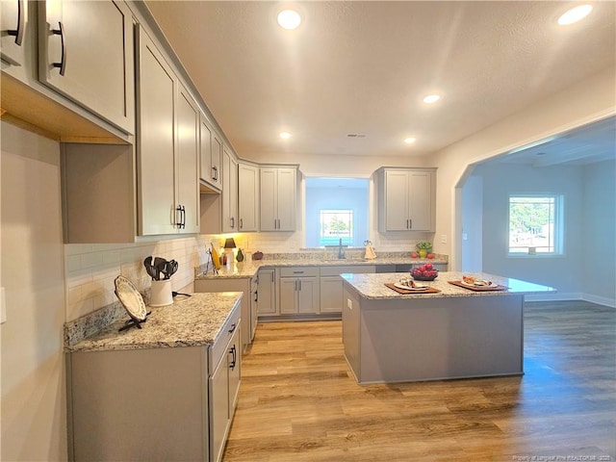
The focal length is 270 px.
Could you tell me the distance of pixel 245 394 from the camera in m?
2.31

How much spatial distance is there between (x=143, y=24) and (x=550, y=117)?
341 centimetres

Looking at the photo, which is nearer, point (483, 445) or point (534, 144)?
point (483, 445)

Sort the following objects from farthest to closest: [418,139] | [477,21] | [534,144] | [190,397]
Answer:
[418,139], [534,144], [477,21], [190,397]

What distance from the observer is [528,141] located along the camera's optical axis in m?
2.85

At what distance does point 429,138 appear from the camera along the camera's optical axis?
3.88m

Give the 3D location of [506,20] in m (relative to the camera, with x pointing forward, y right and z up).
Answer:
(1.64, 1.21, 1.28)

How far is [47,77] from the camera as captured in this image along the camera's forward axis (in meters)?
0.78

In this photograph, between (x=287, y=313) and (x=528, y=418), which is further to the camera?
(x=287, y=313)

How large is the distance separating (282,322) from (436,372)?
2.26 m

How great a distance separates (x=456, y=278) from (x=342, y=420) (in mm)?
1833

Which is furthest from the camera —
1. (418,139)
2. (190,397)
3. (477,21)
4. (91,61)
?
(418,139)

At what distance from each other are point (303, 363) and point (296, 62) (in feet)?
9.21

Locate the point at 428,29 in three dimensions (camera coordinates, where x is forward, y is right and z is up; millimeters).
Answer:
(1710, 767, 1280)

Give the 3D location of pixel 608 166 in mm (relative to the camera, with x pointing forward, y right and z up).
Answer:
(4832, 5397, 1148)

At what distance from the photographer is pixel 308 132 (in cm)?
360

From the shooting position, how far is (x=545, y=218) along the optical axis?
209 inches

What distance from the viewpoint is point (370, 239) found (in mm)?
4906

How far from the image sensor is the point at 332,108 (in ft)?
9.41

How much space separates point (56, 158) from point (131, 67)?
530 mm

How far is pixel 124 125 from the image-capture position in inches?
45.3

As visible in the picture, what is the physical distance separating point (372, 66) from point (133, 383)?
8.48 feet

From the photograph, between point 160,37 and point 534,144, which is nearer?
point 160,37
